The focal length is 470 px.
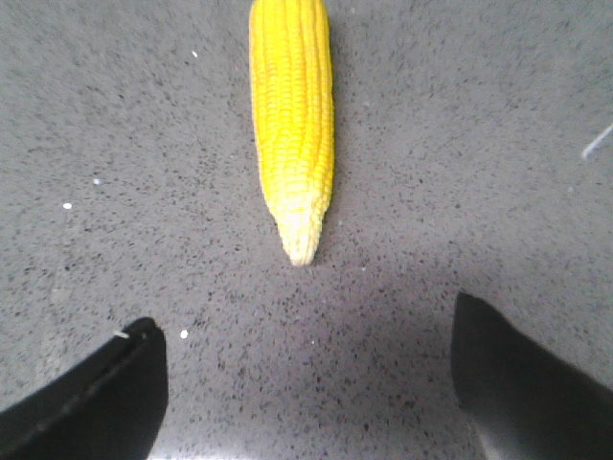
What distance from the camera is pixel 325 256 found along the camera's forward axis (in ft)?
0.917

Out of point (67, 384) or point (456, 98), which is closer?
point (67, 384)

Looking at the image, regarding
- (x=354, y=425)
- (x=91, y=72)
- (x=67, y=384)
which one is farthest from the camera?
(x=91, y=72)

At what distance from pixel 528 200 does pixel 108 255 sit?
0.840 feet

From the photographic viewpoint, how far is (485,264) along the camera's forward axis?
0.281m

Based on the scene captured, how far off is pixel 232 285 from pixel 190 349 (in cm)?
4.1

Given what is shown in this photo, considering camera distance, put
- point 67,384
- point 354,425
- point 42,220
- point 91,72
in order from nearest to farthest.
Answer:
point 67,384
point 354,425
point 42,220
point 91,72

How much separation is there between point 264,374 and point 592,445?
207mm

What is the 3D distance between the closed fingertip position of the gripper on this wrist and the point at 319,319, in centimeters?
15.2

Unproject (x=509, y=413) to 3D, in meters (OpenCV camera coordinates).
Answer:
(0.039, 0.037, 0.090)

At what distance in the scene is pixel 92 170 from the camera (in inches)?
11.58

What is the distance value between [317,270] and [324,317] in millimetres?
27

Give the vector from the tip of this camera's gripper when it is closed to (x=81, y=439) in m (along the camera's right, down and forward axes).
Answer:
(-0.039, 0.003, -0.040)

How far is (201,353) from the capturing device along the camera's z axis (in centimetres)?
25.8

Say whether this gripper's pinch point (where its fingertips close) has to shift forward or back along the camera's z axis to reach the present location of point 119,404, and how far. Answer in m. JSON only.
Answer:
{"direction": "back", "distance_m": 0.026}

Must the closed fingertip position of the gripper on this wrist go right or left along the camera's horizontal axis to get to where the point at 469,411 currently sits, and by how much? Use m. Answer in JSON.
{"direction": "right", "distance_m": 0.035}

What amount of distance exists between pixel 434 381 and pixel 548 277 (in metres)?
0.093

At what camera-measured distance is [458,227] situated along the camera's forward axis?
0.288m

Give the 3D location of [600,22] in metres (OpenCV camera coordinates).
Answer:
(0.219, -0.145, 0.350)

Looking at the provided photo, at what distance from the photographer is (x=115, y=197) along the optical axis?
288 mm

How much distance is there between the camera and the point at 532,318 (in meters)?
0.270

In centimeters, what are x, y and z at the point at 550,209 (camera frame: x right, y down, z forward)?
(15.3, -0.6, 29.4)

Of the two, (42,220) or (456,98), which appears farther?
(456,98)

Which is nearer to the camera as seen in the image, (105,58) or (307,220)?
(307,220)

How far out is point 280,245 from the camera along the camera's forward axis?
0.281m

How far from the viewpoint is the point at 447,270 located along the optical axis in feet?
0.914
